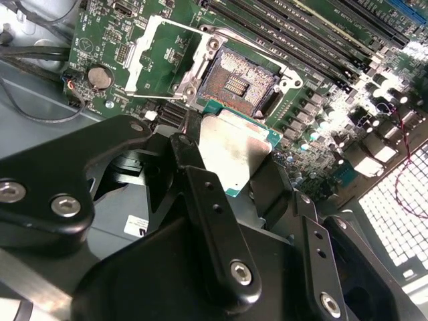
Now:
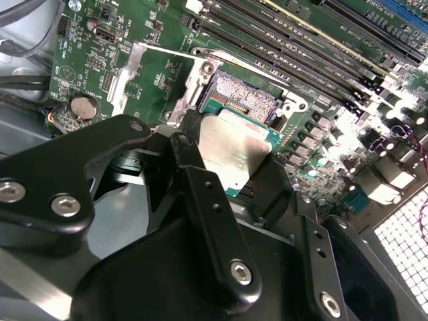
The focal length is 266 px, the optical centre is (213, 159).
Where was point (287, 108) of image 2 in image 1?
[284, 84]
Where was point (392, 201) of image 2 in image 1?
[376, 174]
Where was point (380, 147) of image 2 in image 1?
[367, 124]
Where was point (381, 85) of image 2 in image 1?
[369, 65]
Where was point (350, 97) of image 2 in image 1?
[341, 76]
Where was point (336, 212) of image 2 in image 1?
[325, 186]
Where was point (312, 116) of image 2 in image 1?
[306, 93]
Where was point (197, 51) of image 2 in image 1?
[204, 28]
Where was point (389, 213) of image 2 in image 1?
[372, 185]
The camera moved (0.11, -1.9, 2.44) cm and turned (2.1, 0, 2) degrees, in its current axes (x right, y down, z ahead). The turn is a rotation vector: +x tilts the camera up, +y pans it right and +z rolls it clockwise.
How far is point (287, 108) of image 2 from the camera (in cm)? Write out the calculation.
In image 1: (284, 84)
Lens distortion: small
With the camera's turn undone = (284, 84) rotated by (-2.1, 0, -2) degrees = (281, 92)
Parallax in y = 92 − 108 = -16 px
Pixels from centre = 92 − 159 = -67 px
Depth = (focal length × move down − pixels from centre × move ahead) / parallax = (266 × (-1.9) − (-67) × 2.44) / (-16) = (-505.4 − (-163.48)) / (-16) = -341.92 / (-16) = 21.4 cm
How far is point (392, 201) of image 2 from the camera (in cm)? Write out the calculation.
In image 1: (376, 174)
Lens distortion: small
With the camera's turn undone = (376, 174) rotated by (-2.1, 0, -2) degrees = (377, 178)
Parallax in y = 178 − 201 = -23 px
Pixels from centre = 178 − 159 = 19 px
Depth = (focal length × move down − pixels from centre × move ahead) / parallax = (266 × (-1.9) − 19 × 2.44) / (-23) = (-505.4 − 46.36) / (-23) = -551.76 / (-23) = 24.0 cm
